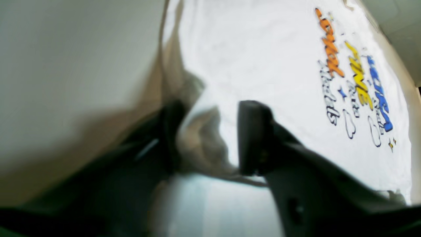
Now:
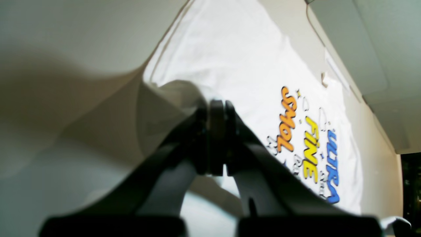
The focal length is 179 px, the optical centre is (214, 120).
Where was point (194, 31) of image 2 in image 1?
out of view
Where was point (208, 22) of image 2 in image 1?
out of view
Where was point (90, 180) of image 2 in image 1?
[41, 127]
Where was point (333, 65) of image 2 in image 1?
out of view
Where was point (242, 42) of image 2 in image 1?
out of view
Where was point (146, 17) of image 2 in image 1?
out of view
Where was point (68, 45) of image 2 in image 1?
out of view
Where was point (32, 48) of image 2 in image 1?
out of view
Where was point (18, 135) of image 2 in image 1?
out of view
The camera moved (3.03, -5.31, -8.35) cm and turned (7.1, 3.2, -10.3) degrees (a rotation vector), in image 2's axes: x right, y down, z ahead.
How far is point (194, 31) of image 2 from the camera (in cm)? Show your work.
In image 1: out of view, so can't triangulate
Estimated depth ≈ 24.6 cm
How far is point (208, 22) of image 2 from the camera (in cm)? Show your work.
In image 1: out of view, so can't triangulate
Estimated depth ≈ 26.6 cm
